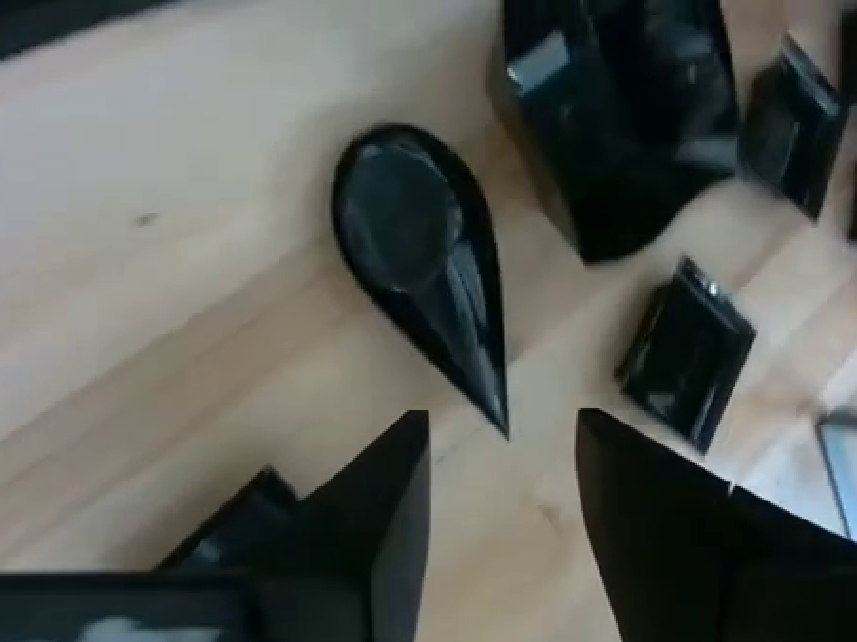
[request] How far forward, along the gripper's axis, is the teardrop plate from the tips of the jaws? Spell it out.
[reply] eight centimetres
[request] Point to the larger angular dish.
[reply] (624, 114)
